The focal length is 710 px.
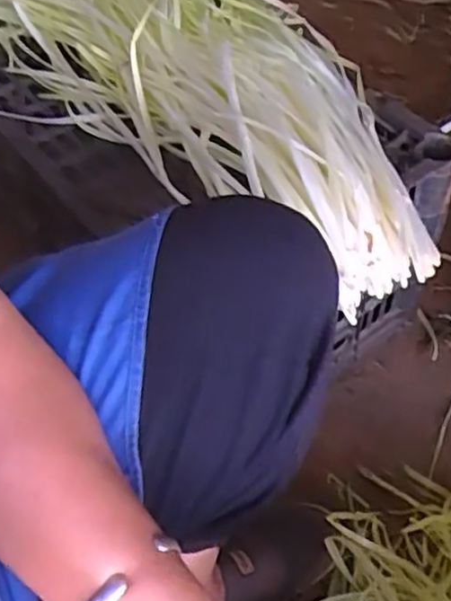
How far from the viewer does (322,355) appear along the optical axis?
0.423m

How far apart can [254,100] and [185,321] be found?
0.257 meters

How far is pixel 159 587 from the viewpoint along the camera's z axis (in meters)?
0.348

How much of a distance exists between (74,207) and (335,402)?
0.392 metres

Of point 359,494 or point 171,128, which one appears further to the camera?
point 359,494

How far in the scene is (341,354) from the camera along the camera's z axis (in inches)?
32.69

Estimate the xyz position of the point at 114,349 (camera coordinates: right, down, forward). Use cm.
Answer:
(-6.1, 2.8, 39.7)

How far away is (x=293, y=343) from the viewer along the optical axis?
0.427 metres

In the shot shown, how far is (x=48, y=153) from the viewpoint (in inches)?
28.57

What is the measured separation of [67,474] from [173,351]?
0.421 feet

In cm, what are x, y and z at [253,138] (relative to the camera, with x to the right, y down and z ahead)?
(2.4, -13.6, 60.1)

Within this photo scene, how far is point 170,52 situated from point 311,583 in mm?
532

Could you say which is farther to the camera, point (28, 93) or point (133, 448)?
point (28, 93)

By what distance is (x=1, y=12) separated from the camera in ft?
2.579

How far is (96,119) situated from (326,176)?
0.262 meters

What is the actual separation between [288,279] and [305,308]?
21 millimetres

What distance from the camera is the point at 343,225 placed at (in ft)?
1.893

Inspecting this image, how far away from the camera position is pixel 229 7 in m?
0.742

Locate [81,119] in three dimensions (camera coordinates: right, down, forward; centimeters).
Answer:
(-14.3, -18.0, 72.8)

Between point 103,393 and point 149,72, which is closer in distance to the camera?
point 103,393

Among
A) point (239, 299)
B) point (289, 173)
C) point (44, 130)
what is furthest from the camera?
point (44, 130)

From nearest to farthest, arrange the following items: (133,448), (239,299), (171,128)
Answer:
(133,448) < (239,299) < (171,128)

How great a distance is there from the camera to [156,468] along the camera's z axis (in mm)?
457
